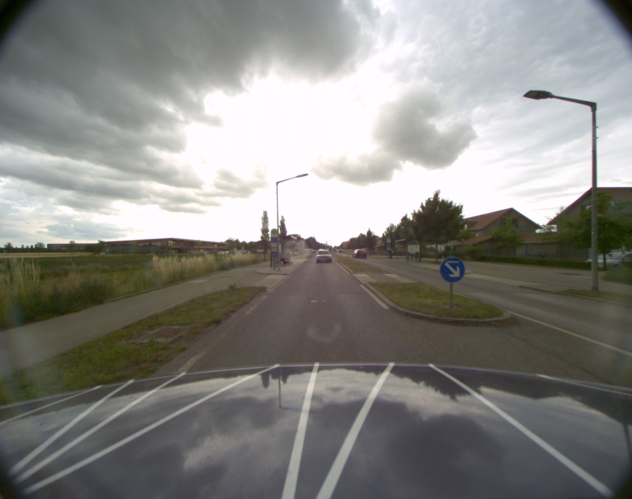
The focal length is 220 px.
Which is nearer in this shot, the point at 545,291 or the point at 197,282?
the point at 545,291

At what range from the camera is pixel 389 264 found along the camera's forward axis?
22864mm

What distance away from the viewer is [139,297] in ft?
27.8

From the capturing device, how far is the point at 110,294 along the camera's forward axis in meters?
7.04

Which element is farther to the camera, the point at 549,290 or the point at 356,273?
the point at 356,273

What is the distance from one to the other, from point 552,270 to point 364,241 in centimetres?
4390

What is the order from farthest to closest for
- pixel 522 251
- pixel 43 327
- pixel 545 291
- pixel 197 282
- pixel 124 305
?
pixel 522 251
pixel 197 282
pixel 545 291
pixel 124 305
pixel 43 327

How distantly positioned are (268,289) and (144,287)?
534 cm

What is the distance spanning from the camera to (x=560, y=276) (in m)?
12.6

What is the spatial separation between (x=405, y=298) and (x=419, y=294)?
3.00ft

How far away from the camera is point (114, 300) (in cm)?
776

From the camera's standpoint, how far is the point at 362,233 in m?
71.7

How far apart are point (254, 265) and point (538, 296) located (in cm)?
2070

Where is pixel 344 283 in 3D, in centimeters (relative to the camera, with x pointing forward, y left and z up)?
(1055, -127, -151)

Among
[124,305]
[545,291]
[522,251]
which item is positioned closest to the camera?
[124,305]

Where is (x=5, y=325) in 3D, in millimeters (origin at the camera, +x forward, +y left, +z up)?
(5058, 7106, -1686)

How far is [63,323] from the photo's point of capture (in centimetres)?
568

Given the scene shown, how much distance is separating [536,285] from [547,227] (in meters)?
32.5

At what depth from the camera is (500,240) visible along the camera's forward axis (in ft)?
89.3

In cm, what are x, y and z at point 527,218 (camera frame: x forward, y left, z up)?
(4586, -4341, 695)

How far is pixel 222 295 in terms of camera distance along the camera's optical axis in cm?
829

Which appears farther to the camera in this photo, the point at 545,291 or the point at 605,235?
the point at 605,235

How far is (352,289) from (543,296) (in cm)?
674
